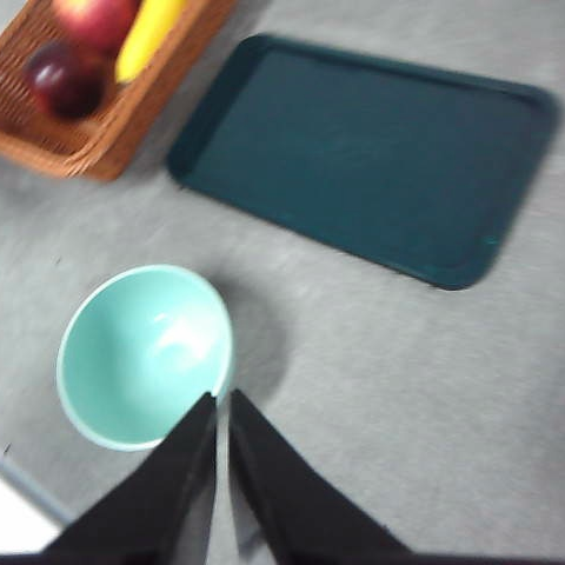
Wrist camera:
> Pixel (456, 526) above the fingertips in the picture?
No
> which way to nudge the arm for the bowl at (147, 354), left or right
Left
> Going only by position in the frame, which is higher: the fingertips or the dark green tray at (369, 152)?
The dark green tray at (369, 152)
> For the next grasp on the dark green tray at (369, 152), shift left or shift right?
Right
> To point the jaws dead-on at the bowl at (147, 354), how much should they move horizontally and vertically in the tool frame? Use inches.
2.1 in left, 4.8 in down
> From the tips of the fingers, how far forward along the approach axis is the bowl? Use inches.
9.5 in
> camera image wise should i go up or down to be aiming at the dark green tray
Up
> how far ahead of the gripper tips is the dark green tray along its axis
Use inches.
11.9 in
